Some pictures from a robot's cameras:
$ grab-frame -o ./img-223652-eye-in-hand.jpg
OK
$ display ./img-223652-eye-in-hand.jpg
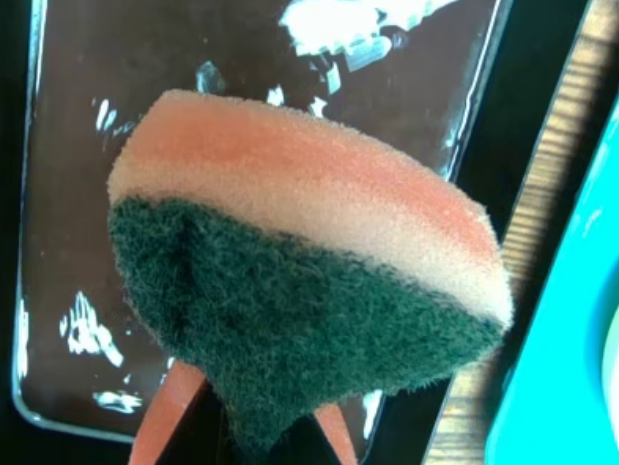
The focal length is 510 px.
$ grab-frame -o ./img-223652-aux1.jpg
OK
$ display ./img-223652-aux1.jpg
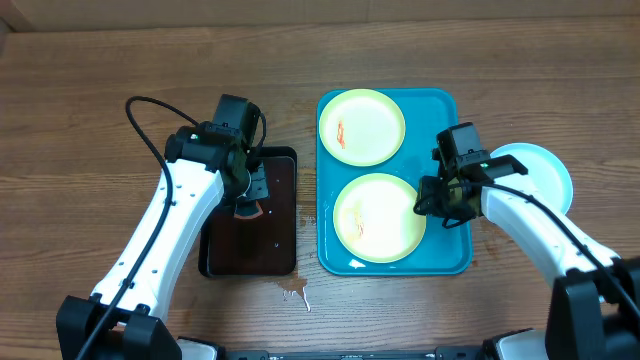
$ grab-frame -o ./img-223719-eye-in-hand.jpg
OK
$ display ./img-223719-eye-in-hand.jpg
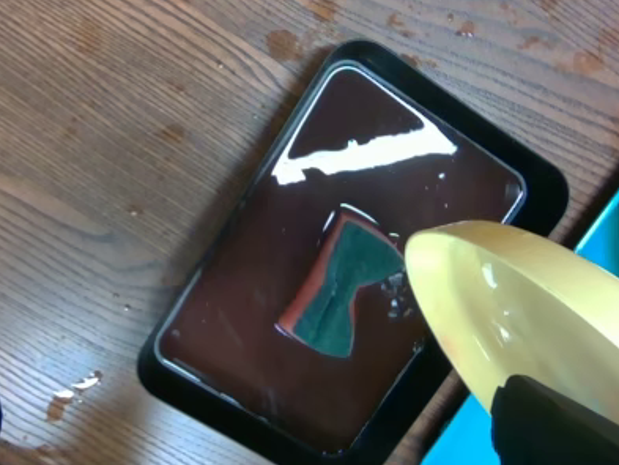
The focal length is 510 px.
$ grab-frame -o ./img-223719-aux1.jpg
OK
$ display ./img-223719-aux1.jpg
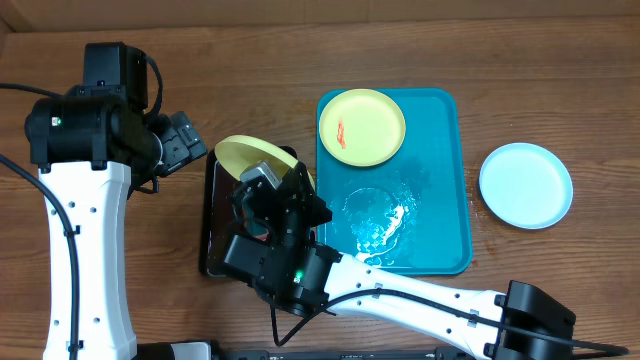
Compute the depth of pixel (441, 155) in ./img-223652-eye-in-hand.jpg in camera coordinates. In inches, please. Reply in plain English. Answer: The depth is 8.3 inches.
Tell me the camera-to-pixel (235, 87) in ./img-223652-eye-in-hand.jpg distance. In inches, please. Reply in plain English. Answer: Close to 7.6 inches.
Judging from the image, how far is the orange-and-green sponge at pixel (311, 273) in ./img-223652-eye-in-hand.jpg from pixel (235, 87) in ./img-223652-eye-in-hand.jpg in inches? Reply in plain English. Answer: Approximately 5.9 inches.
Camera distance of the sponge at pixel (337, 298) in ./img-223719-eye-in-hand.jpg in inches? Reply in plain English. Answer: Roughly 14.9 inches from the viewpoint.
